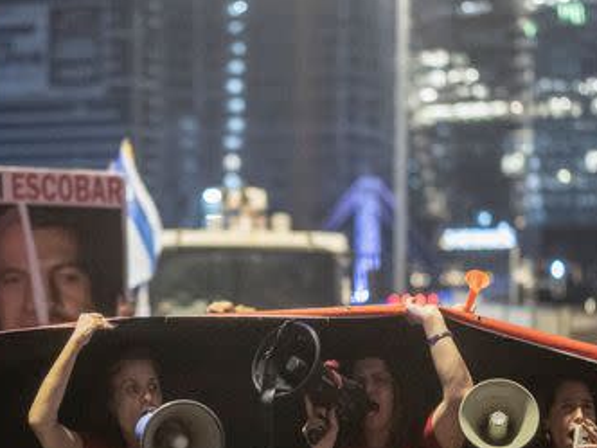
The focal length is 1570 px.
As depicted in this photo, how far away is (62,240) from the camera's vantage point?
10077 mm

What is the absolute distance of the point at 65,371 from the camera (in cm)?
555

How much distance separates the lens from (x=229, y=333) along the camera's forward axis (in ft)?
20.4

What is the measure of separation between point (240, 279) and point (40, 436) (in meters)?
10.5

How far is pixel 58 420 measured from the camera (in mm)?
5999

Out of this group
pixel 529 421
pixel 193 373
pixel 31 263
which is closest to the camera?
pixel 529 421

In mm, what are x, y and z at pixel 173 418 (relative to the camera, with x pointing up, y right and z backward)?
(-654, -421, -5261)

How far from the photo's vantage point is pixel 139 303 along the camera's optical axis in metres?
16.0

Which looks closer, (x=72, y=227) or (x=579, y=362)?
(x=579, y=362)

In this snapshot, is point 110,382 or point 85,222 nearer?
point 110,382

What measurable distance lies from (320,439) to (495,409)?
62cm

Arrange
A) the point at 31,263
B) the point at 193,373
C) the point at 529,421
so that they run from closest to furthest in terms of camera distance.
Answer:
1. the point at 529,421
2. the point at 193,373
3. the point at 31,263

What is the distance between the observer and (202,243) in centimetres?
1615

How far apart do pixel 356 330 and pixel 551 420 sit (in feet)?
2.66

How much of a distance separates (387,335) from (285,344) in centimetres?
64

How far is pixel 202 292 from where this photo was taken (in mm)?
15927

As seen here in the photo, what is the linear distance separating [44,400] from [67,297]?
459cm

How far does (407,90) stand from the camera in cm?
2495

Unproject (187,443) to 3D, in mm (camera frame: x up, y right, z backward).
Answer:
(-739, -372, -5263)

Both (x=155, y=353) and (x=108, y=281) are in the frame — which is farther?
(x=108, y=281)

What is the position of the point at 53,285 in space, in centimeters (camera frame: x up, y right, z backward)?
(-39, -157, -998)

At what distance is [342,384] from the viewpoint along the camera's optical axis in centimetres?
557

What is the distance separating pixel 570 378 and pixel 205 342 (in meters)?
1.44
